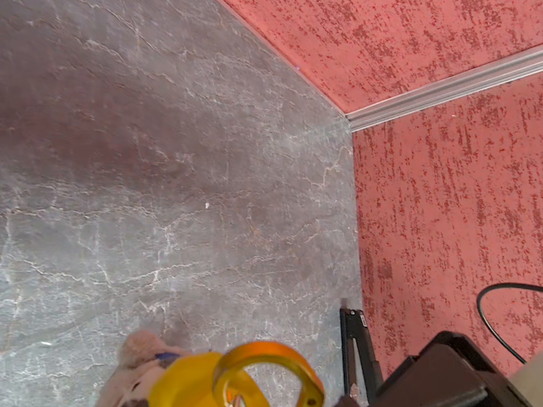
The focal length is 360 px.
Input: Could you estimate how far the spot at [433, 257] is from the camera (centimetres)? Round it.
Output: 76 centimetres
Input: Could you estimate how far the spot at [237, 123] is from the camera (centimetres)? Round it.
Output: 50 centimetres
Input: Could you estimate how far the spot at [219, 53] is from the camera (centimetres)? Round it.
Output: 49 centimetres
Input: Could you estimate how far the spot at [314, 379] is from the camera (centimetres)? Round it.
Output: 11 centimetres
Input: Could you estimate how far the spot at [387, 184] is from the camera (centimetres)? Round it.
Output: 84 centimetres
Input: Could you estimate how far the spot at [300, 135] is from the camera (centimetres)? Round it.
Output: 65 centimetres
